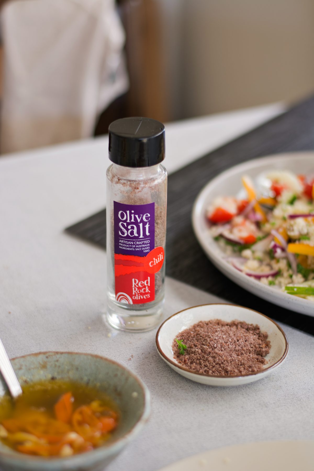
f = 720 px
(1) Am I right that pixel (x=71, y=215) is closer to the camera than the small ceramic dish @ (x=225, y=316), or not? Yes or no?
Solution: No.
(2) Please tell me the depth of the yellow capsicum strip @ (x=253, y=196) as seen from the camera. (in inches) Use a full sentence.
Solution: The distance between the lens and the yellow capsicum strip @ (x=253, y=196) is 24.1 inches.
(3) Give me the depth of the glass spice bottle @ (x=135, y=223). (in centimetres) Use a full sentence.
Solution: The z-distance from the camera to the glass spice bottle @ (x=135, y=223) is 44.1 centimetres.
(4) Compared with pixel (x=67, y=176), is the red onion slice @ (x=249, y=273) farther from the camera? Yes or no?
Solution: No.
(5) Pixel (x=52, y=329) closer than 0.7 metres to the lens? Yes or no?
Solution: Yes.
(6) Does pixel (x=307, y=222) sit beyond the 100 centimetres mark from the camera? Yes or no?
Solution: No.
